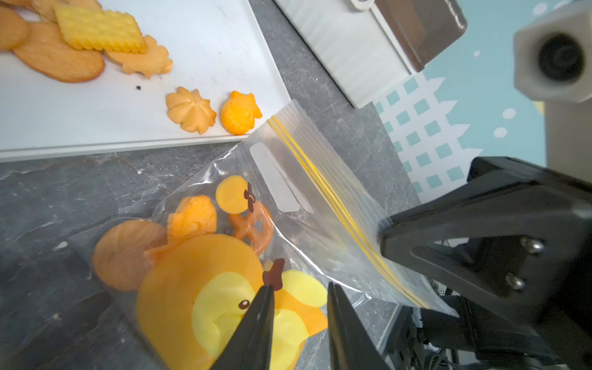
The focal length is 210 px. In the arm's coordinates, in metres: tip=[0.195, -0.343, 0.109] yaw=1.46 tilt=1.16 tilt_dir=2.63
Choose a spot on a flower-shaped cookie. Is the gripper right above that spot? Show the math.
Flower-shaped cookie: at (192, 113)
Going straight down, the gripper lands at: (216, 302)
Gap right in the image ~ -0.057 m
Gap up in the image ~ 0.138 m
Image right, in the arm's axes = (cos(yaw), sin(yaw)) = (cos(1.46), sin(1.46)) = (0.111, 0.994)
Image up, in the arm's axes = (-sin(yaw), cos(yaw)) = (-0.994, 0.111)
Move = gap right * image right + gap up * image up = -0.057 * (0.111, 0.994) + 0.138 * (-0.994, 0.111) = (-0.143, -0.041) m
New position = tip + move = (0.195, -0.343) + (-0.143, -0.041) = (0.052, -0.384) m
Distance to move = sqrt((-0.143)**2 + (-0.041)**2) = 0.149 m
Lined up (within 0.02 m)? 0.149 >= 0.02, so no
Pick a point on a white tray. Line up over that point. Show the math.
White tray: at (99, 116)
Going straight down, the gripper lands at: (216, 302)
Gap right in the image ~ -0.109 m
Gap up in the image ~ 0.108 m
Image right, in the arm's axes = (cos(yaw), sin(yaw)) = (cos(1.46), sin(1.46)) = (0.111, 0.994)
Image up, in the arm's axes = (-sin(yaw), cos(yaw)) = (-0.994, 0.111)
Move = gap right * image right + gap up * image up = -0.109 * (0.111, 0.994) + 0.108 * (-0.994, 0.111) = (-0.119, -0.096) m
New position = tip + move = (0.195, -0.343) + (-0.119, -0.096) = (0.076, -0.439) m
Distance to move = sqrt((-0.119)**2 + (-0.096)**2) = 0.153 m
Lined up before the move (within 0.02 m)? 0.153 >= 0.02, so no
